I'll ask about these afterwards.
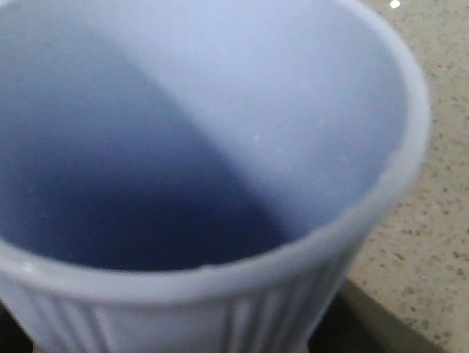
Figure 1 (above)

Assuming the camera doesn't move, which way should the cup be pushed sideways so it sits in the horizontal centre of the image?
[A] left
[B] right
B

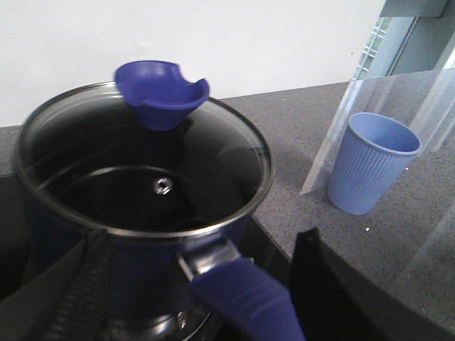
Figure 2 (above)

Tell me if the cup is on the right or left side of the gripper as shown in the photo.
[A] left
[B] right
B

